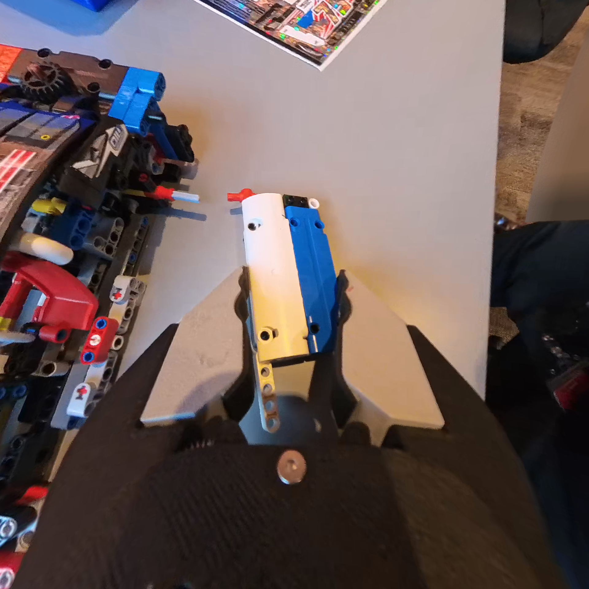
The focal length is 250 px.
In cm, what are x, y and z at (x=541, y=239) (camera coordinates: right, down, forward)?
(27.0, -6.0, 27.0)

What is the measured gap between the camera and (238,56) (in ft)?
0.646

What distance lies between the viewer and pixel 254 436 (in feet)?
0.433

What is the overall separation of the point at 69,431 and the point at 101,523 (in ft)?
0.405

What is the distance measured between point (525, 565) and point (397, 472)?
0.022 meters

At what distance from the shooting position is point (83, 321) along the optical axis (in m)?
0.120

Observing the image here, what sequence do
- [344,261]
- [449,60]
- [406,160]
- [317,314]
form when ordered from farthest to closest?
[449,60] → [406,160] → [344,261] → [317,314]

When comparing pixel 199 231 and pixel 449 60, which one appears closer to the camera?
pixel 199 231

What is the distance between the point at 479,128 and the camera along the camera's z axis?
18.9 centimetres

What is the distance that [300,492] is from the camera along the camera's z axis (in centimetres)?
4.6

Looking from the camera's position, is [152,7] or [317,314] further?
[152,7]

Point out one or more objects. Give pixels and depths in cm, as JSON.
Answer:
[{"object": "perforated white beam", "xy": [269, 395], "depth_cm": 12.2}, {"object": "white table", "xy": [382, 159], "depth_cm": 17.9}, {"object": "red pin", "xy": [240, 194], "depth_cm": 15.2}, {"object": "printed instruction booklet", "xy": [302, 25], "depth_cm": 20.8}, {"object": "white-and-blue lego subassembly", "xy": [286, 274], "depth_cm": 13.4}]

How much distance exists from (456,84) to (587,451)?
260 mm

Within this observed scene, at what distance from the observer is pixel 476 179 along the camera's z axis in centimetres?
17.8

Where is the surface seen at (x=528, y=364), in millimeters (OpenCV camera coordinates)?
(175, 53, 185)

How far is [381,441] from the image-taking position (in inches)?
2.60

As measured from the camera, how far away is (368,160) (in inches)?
7.02

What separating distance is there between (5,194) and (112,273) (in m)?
0.059
